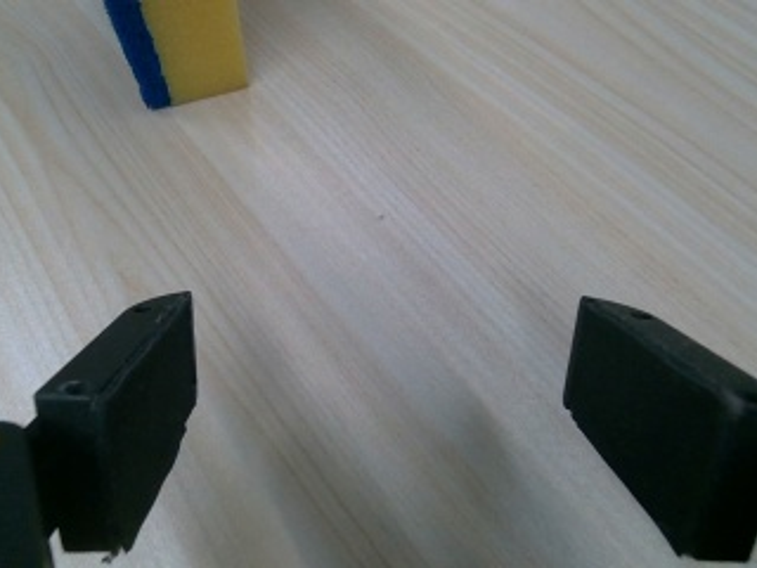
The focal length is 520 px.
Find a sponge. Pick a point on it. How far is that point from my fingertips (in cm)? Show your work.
Where the fingertips would meet: pixel (371, 313), depth ≈ 11.2 cm
Sponge: pixel (178, 34), depth ≈ 14.4 cm
Forward = object depth - fingertip depth = 14.4 - 11.2 = 3.2 cm
Right of the fingertips ≈ -5.2 cm
Down from the fingertips ≈ -7.7 cm
Distance = √(forward² + right² + down²) = √(3.2² + (-5.2)² + (-7.7)²) = 9.8 cm
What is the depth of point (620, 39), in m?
0.179
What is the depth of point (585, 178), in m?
0.155
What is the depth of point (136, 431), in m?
0.071
